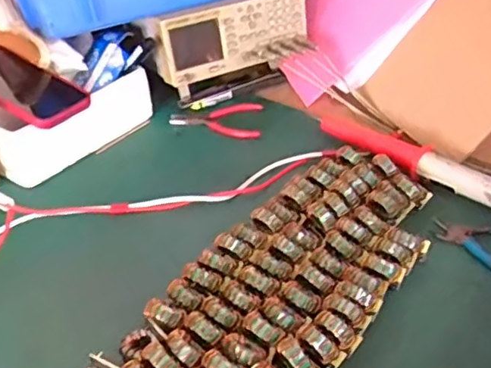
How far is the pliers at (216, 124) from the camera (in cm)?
76.3
